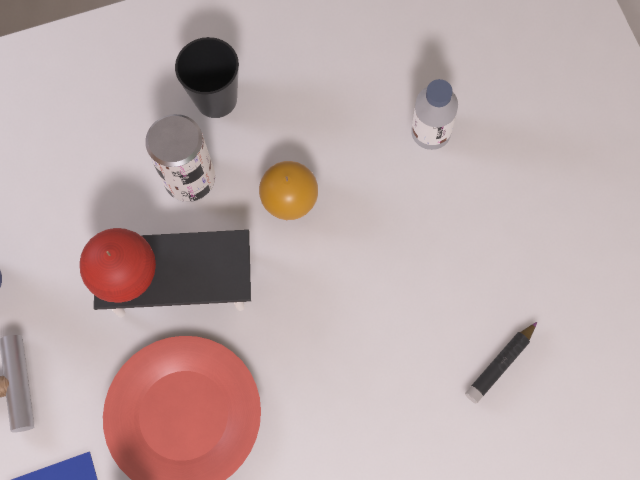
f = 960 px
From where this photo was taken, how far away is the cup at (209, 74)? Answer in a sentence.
In this image, the depth of the cup at (209, 74) is roughly 123.3 cm.
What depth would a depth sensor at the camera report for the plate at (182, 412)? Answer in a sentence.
The plate at (182, 412) sits 111.4 cm from the camera.
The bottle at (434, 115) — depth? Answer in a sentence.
The range from the camera to the bottle at (434, 115) is 113.2 cm.
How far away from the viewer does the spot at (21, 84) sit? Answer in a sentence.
The spot at (21, 84) is at a depth of 125.7 cm.
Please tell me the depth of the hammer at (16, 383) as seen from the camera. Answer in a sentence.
Along the camera's viewing axis, the hammer at (16, 383) is 110.7 cm out.
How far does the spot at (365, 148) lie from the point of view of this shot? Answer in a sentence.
Along the camera's viewing axis, the spot at (365, 148) is 121.7 cm out.
